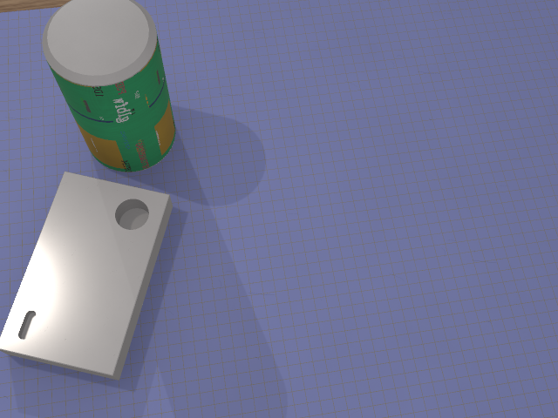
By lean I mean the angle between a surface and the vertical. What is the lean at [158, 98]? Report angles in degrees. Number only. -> 0
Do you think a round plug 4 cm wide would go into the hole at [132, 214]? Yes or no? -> No
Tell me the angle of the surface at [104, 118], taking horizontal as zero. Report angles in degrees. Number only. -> 90
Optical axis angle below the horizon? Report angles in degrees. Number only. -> 68
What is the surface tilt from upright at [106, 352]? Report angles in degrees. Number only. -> 90
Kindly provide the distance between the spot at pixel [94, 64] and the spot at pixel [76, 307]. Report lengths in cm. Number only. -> 15
